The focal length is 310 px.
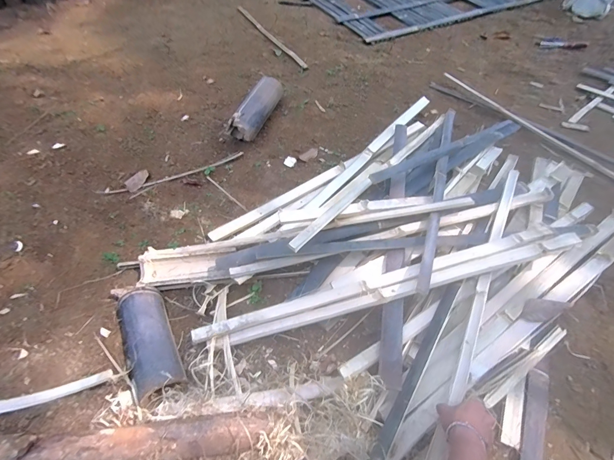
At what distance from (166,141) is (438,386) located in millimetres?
1160

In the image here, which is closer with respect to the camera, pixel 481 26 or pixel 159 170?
pixel 159 170

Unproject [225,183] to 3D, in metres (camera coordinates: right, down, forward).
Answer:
(-0.276, -0.160, 1.070)

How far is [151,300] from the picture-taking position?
0.727m

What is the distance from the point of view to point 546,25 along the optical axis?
196.7 centimetres

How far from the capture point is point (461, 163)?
3.428 ft

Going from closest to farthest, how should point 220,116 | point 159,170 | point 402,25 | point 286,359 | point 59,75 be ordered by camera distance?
point 286,359, point 159,170, point 220,116, point 59,75, point 402,25

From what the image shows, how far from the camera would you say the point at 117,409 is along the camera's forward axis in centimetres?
62.3

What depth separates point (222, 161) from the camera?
1.123 metres

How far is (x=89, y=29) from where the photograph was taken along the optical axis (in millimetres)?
1646

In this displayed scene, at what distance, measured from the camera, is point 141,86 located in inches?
54.20

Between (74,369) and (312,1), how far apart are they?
2272 mm

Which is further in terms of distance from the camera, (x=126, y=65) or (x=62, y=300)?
(x=126, y=65)

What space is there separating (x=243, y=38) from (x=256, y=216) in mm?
1224

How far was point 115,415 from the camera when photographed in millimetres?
618

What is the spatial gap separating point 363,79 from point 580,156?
36.84 inches

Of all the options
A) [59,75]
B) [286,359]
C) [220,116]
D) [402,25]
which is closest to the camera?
[286,359]

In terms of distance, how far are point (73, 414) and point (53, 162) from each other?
2.796ft

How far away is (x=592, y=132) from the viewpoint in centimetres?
129.8

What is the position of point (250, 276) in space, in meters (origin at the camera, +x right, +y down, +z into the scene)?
(-0.143, 0.118, 0.790)

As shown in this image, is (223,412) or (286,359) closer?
(223,412)

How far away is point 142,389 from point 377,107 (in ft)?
4.287

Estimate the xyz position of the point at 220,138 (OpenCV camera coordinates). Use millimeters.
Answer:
(-327, -345, 1191)
